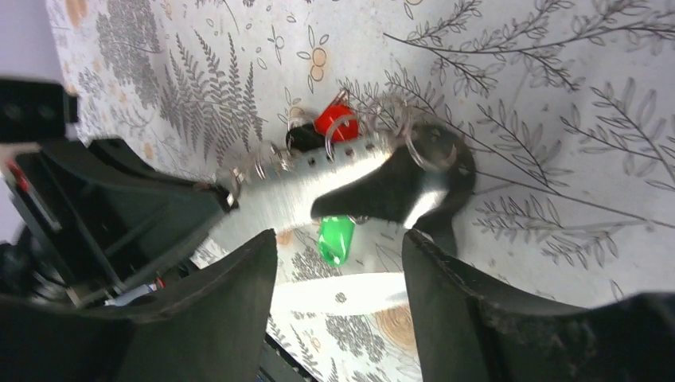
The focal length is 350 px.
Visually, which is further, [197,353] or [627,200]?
[627,200]

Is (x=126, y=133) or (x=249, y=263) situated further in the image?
(x=126, y=133)

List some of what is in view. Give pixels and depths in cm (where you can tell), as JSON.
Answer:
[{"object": "keyring", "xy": [329, 146]}, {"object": "black key", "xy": [305, 138], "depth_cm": 17.9}, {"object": "green key", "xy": [336, 237], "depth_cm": 19.9}, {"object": "red key", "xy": [329, 118], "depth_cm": 17.5}]

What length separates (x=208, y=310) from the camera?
7.2cm

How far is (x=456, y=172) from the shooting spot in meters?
0.138

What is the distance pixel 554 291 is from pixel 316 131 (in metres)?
0.128

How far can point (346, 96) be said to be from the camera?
171mm

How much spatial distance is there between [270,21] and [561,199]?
0.556ft

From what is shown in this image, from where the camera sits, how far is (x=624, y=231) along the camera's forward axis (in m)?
0.111

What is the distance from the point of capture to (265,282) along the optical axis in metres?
0.122

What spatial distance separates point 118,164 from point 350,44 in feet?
0.542

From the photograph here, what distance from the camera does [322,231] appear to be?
8.09 inches

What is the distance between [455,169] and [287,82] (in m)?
0.111

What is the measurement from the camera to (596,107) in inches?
4.22

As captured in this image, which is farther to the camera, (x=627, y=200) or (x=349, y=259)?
(x=349, y=259)

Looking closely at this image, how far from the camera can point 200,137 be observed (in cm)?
28.1

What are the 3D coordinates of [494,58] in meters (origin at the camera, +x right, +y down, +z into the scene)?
(0.055, -0.049, 0.123)

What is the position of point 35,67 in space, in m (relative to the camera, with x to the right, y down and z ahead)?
(-0.459, -0.192, 0.512)
